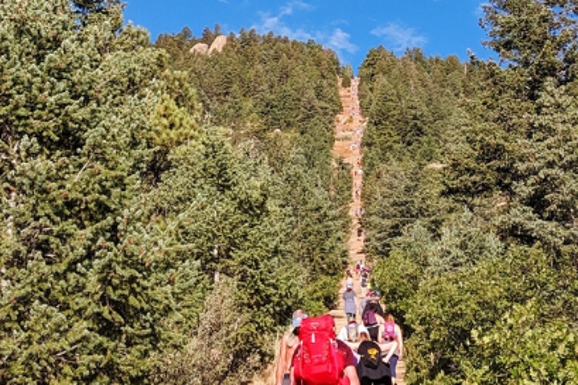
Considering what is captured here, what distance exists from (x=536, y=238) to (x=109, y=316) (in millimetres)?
21420

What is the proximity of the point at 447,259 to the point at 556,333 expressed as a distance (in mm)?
20177

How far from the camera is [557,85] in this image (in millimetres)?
32487

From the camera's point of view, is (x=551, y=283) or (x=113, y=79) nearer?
(x=113, y=79)

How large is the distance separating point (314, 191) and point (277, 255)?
4124 cm

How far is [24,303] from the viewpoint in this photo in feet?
19.2

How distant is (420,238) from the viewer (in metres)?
43.0

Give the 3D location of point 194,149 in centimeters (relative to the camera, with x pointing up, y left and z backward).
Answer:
(98, 220, -1689)

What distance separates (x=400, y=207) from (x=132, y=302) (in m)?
53.9

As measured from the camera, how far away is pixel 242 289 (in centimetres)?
1493

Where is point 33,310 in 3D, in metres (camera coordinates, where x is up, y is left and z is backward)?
(-0.94, 2.03, -5.73)

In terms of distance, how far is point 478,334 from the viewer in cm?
750

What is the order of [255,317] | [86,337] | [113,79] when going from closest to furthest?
[86,337], [113,79], [255,317]

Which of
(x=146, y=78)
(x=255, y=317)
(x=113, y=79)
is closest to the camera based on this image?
(x=113, y=79)

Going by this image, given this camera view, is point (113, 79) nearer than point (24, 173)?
No

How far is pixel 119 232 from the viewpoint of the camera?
6348 millimetres

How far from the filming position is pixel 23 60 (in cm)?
656

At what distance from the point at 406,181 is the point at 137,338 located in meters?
55.5

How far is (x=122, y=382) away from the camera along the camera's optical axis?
619 centimetres

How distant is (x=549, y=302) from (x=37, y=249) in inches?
472

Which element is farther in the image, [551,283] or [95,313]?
[551,283]

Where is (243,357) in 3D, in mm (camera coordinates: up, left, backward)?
(-3498, 955, -15123)

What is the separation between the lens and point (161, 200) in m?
12.0
